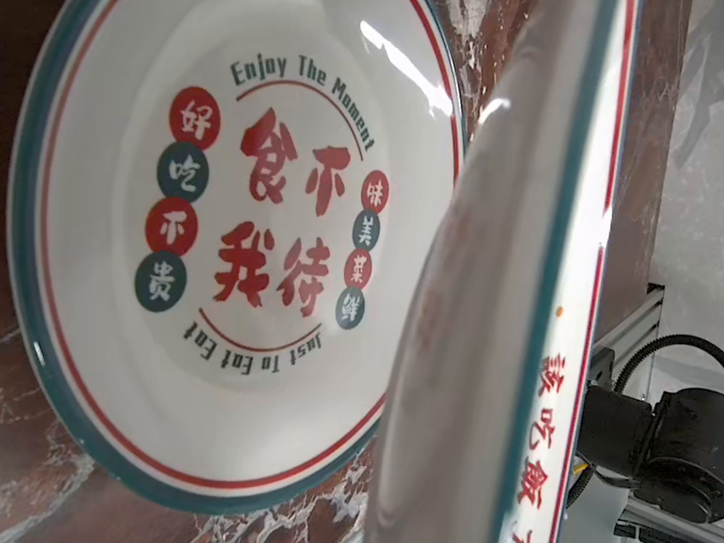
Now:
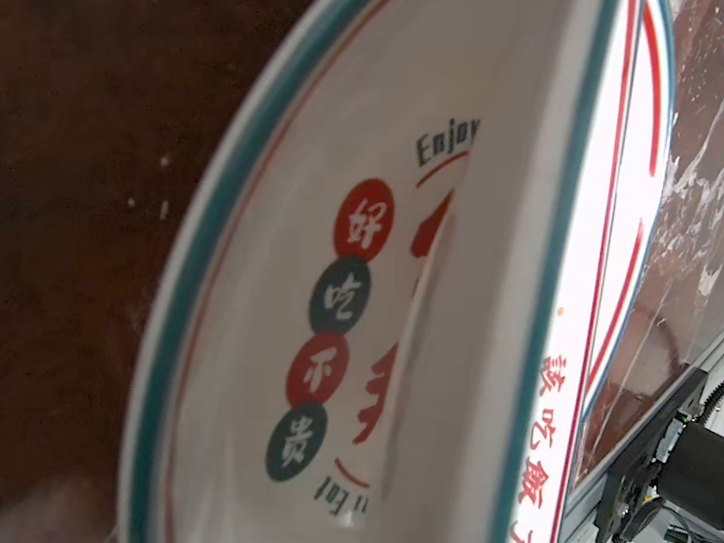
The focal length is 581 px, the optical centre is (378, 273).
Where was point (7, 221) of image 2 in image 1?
out of view
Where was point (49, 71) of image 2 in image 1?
out of view
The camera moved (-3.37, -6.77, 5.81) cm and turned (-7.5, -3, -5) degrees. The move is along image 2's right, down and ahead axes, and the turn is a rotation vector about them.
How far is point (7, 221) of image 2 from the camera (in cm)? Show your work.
Same point in image 1: out of view, so can't triangulate
Depth: about 8.0 cm
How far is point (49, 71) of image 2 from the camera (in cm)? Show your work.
Same point in image 1: out of view, so can't triangulate
Depth: about 7.8 cm
